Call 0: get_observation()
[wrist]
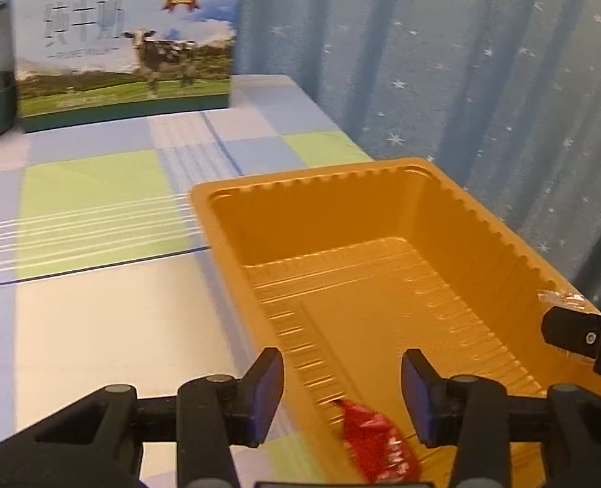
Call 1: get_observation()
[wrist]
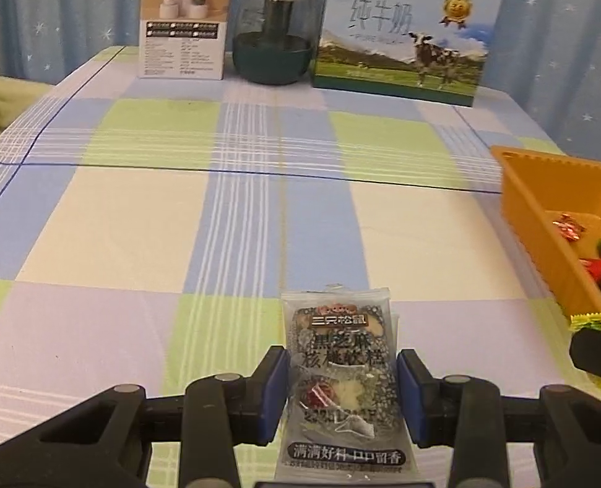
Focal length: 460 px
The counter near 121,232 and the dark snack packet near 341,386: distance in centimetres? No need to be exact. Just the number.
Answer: 31
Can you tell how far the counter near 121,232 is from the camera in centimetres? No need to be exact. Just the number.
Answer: 39
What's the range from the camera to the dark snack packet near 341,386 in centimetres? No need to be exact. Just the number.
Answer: 14
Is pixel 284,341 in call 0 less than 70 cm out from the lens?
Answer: Yes.
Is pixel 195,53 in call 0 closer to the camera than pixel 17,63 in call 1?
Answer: Yes.
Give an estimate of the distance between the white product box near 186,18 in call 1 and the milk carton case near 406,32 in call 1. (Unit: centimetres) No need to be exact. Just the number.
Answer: 33
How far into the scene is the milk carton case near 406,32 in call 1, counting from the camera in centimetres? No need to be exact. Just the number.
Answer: 65
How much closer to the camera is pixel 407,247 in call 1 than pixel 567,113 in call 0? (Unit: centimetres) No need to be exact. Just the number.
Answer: 45
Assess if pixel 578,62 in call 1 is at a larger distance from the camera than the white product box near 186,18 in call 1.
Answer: Yes.
